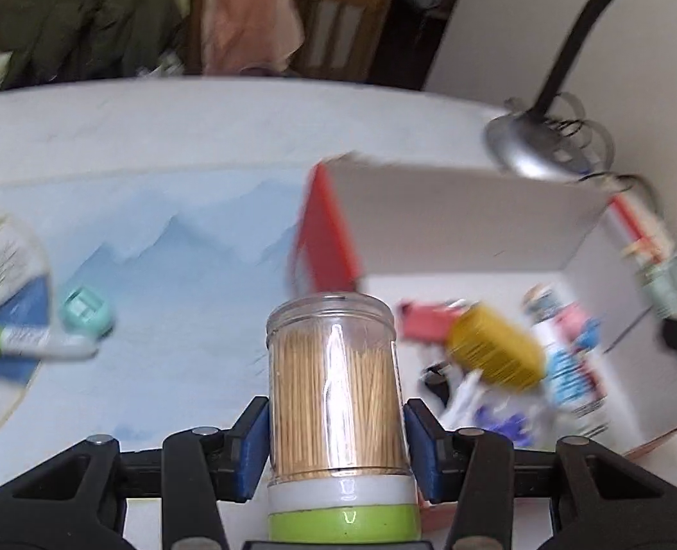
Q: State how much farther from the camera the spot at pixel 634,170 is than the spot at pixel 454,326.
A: ~334 mm.
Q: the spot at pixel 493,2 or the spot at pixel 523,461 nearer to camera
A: The spot at pixel 523,461.
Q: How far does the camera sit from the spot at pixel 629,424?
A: ~348 mm.
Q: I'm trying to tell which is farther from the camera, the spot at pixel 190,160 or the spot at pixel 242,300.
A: The spot at pixel 190,160.
